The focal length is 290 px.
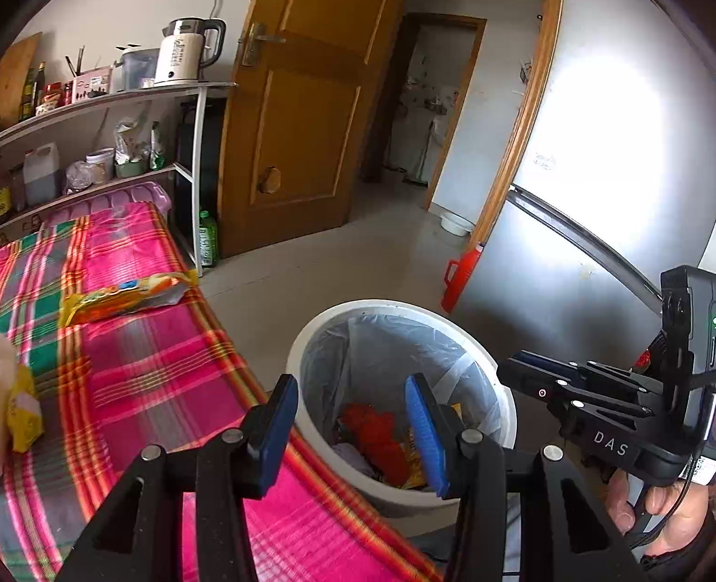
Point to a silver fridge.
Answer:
(586,196)

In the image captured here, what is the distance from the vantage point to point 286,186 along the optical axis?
1.18m

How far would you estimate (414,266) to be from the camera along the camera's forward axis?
59.19 inches

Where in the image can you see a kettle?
[186,48]

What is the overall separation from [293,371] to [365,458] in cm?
17.8

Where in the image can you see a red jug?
(458,279)

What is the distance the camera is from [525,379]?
15.0 centimetres

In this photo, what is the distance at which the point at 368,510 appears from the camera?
0.12 m

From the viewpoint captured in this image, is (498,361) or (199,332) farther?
(498,361)

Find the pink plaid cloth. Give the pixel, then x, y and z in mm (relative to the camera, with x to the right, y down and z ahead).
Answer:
(168,382), at (-122, 58, 147)

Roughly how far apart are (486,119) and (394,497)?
8.004 feet

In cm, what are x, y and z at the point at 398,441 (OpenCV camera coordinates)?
(6.0, 21.5, 36.9)

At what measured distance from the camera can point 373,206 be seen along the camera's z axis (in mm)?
2159

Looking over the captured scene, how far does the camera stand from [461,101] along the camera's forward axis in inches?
73.74

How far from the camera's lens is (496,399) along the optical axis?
0.28 meters

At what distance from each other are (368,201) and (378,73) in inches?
45.65

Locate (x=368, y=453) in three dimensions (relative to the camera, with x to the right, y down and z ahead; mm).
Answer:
(14, 202, 317)

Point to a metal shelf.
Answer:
(121, 96)

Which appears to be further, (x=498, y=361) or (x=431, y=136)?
(x=431, y=136)

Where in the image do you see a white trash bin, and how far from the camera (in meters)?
(307, 340), 0.264 meters

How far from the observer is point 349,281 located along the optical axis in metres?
1.23

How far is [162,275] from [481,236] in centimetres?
115.5

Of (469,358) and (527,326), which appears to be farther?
(527,326)
